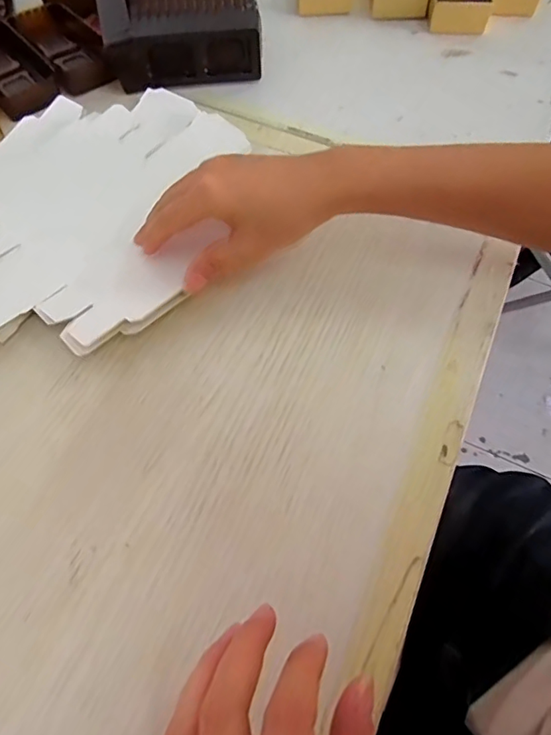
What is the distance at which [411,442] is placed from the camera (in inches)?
12.11

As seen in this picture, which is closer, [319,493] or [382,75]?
[319,493]

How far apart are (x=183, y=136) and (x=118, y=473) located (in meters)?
0.260

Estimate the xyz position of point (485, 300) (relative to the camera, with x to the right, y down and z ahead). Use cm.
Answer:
(14.5, -4.7, 34.7)

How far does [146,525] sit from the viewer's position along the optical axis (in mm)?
294

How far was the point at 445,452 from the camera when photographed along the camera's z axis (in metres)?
0.305

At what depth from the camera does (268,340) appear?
0.334 meters

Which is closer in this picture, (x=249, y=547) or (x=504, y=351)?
(x=249, y=547)

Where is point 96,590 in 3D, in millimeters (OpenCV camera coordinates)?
(-91, 111, 281)

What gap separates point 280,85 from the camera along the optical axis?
44.5cm

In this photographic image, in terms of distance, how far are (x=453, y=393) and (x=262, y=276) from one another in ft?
0.485

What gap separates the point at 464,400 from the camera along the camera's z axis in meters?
0.319

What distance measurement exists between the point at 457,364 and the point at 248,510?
0.513 feet

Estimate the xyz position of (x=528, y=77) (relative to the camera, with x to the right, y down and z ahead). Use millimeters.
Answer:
(238, -273, 447)

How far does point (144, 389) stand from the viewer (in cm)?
32.5

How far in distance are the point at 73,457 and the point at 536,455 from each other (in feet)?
3.174

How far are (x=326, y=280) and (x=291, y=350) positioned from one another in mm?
61

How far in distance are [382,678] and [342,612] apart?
0.103ft

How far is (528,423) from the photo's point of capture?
3.475ft

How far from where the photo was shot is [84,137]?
1.312ft

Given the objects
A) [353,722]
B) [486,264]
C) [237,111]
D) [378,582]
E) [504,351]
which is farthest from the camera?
[504,351]

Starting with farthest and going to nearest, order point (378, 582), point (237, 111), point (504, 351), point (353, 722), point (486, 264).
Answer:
1. point (504, 351)
2. point (237, 111)
3. point (486, 264)
4. point (378, 582)
5. point (353, 722)

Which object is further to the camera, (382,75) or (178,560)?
(382,75)
